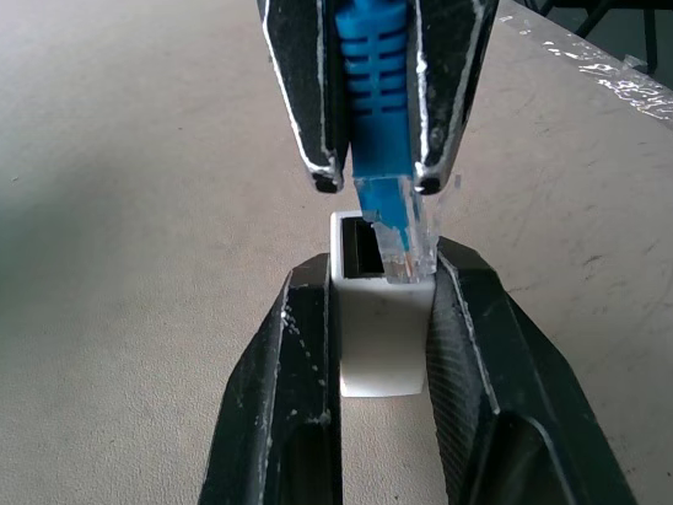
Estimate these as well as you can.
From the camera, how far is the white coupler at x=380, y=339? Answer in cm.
9.1 cm
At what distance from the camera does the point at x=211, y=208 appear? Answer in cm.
14.8 cm
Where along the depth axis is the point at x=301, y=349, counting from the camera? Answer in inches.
2.6 in
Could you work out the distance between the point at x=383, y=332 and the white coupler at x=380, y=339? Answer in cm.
0.2 cm
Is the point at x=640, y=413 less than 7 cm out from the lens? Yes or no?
no
